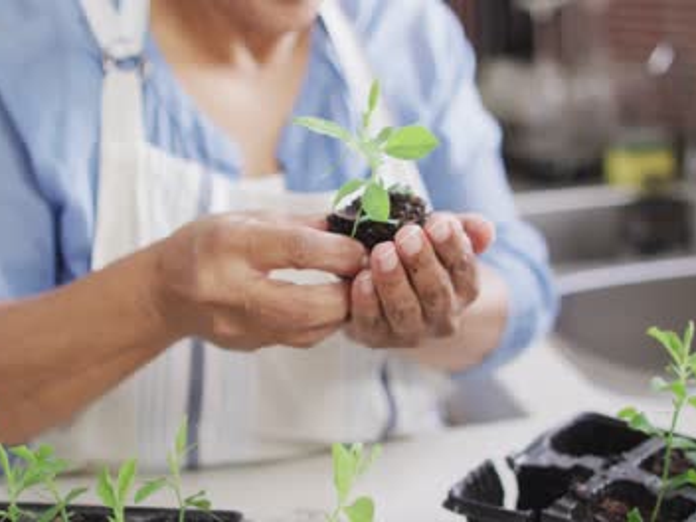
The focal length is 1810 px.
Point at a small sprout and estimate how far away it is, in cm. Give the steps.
Pixel: (374, 157)
Edge pixels: (370, 220), (376, 84)
Apparent size = sqrt((376 - 370)^2 + (220 - 84)^2) = 136 px
Real size: about 10.0 cm
Distance = focal length * real size / apparent size = 1810 * 10.0 / 136 = 133.1 cm
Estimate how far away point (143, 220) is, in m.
1.674
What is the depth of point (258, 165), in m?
1.728
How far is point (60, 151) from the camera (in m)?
1.634
